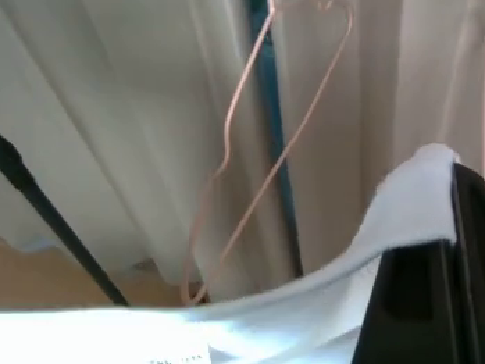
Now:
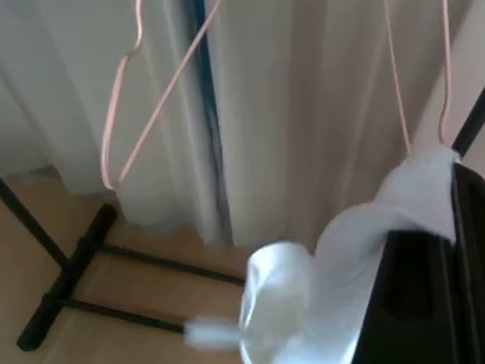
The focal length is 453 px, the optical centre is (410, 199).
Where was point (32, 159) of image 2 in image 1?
[133, 257]
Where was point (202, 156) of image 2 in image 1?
[283, 244]
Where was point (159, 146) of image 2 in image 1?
[243, 237]
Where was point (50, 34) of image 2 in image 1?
[152, 150]
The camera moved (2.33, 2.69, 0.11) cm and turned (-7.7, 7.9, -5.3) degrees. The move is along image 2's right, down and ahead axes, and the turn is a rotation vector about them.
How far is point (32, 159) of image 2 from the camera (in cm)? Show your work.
Same point in image 1: (133, 257)
Lens distortion: too large to triangulate
Depth by eye ≈ 120.2 cm
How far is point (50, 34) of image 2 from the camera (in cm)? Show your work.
Same point in image 1: (152, 150)
Lens distortion: too large to triangulate
Depth by eye ≈ 70.9 cm
